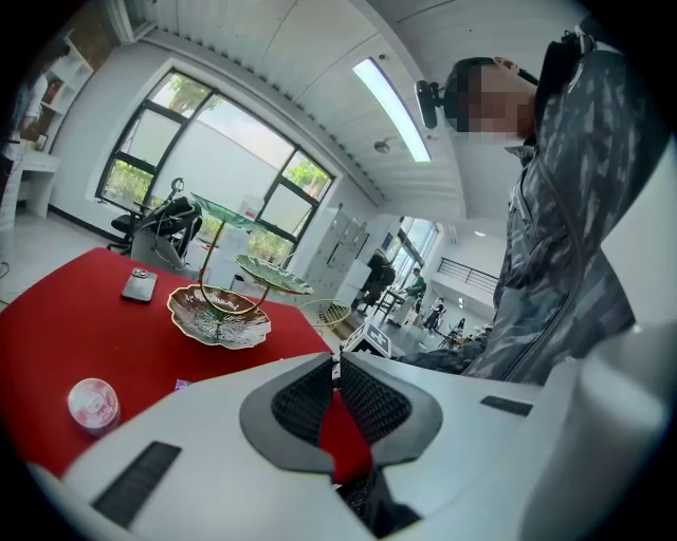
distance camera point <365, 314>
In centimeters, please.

390.6 centimeters.

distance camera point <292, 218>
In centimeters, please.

283.4 centimeters.

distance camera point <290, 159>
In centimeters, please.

236.8 centimeters.

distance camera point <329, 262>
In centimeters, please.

277.6 centimeters.

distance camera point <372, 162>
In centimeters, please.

242.0 centimeters.

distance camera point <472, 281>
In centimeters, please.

367.9 centimeters.

